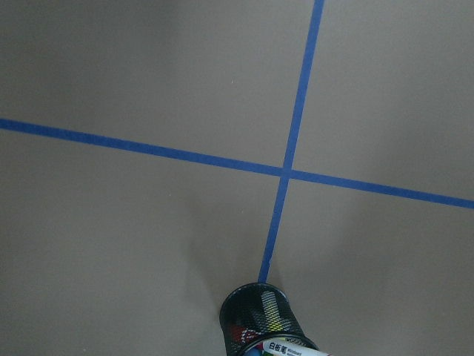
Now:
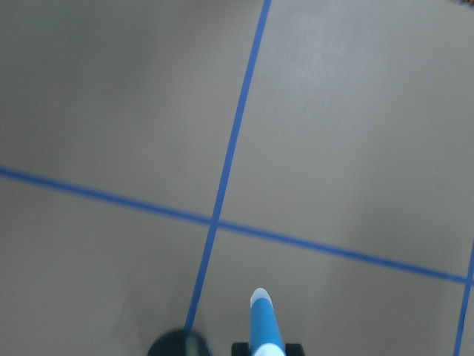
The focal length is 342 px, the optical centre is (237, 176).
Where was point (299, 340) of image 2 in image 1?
[379, 289]
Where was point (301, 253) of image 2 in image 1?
[386, 198]
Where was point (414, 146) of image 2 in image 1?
out of view
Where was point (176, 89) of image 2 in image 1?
out of view
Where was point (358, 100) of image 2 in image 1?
out of view
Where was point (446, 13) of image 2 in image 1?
out of view
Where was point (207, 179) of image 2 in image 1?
[279, 115]
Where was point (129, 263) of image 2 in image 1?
[193, 218]
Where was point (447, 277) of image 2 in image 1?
out of view
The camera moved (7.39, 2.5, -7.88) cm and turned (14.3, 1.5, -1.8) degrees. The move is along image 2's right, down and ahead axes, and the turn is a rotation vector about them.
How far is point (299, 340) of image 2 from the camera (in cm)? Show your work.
Match in image 1: (379, 289)
Lens distortion: small
With the camera's turn undone = (379, 289) rotated by (-14.3, -1.5, 1.8) degrees = (380, 398)
Parallax in x = 380 - 299 = 81 px
Pixels from centre = 380 - 237 = 143 px
Depth = (focal length · move right - pixels from centre · move ahead) / parallax = (342 · 7.39 - 143 · (-7.88)) / 81 = (2527.38 - (-1126.84)) / 81 = 3654.22 / 81 = 45.1 cm
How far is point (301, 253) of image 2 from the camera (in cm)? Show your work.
Match in image 1: (386, 198)
Lens distortion: small
With the camera's turn undone = (386, 198) rotated by (-14.3, -1.5, 1.8) degrees = (380, 291)
Parallax in x = 380 - 301 = 79 px
Pixels from centre = 380 - 237 = 143 px
Depth = (focal length · move right - pixels from centre · move ahead) / parallax = (342 · 7.39 - 143 · (-7.88)) / 79 = (2527.38 - (-1126.84)) / 79 = 3654.22 / 79 = 46.3 cm
